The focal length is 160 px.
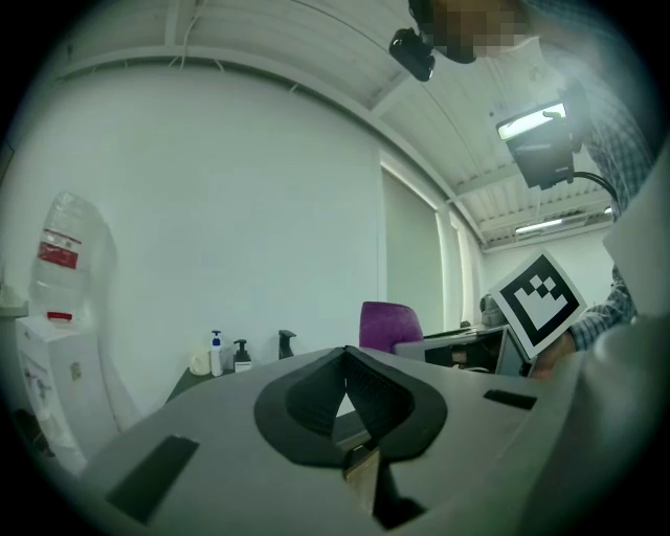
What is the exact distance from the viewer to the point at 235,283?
632mm

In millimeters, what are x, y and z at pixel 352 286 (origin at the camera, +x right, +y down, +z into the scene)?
(96, 113, 974)

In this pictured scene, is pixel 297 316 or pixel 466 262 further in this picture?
pixel 466 262

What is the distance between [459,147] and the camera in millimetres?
1310

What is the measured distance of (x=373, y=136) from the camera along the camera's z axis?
52.12 inches

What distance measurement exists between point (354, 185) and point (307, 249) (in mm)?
633

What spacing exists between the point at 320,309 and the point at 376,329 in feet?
2.232

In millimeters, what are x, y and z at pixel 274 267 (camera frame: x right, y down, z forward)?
(-302, -4, 740)

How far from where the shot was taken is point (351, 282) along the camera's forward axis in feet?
3.191

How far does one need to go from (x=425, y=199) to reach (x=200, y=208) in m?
2.411

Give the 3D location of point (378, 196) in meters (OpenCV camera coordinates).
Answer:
(0.342, -0.594, 1.212)

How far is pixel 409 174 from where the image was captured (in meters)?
1.557

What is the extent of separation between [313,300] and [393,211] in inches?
46.57

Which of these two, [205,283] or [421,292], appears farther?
[421,292]

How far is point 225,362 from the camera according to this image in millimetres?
552

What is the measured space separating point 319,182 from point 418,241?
4.321 feet

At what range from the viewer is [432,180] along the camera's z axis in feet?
5.938

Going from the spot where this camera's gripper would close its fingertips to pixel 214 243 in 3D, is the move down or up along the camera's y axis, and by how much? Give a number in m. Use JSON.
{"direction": "up", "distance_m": 0.164}

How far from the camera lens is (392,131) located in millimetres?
1171

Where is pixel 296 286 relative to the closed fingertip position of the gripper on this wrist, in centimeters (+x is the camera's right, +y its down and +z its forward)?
(-21.2, 3.9, 68.0)

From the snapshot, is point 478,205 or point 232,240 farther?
point 478,205

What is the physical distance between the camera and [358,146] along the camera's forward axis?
46.07 inches

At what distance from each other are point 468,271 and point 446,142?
2339 millimetres

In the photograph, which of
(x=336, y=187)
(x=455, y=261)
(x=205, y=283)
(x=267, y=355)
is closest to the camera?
(x=205, y=283)

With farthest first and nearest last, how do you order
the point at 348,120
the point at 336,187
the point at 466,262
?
the point at 466,262
the point at 348,120
the point at 336,187

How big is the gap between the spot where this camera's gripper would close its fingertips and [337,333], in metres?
0.840

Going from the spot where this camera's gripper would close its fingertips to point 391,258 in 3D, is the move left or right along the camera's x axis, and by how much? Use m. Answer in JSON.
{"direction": "right", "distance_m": 0.472}
